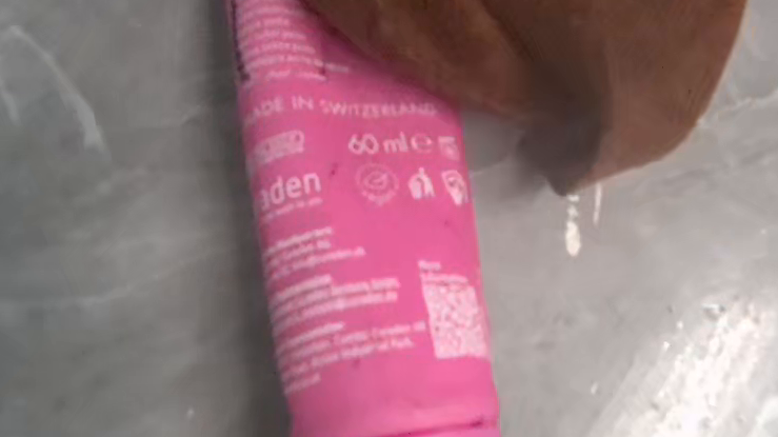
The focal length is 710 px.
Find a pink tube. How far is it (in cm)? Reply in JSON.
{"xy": [356, 149], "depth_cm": 10.4}
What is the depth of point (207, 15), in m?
0.133
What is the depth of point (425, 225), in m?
0.104
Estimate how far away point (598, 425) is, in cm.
12.5
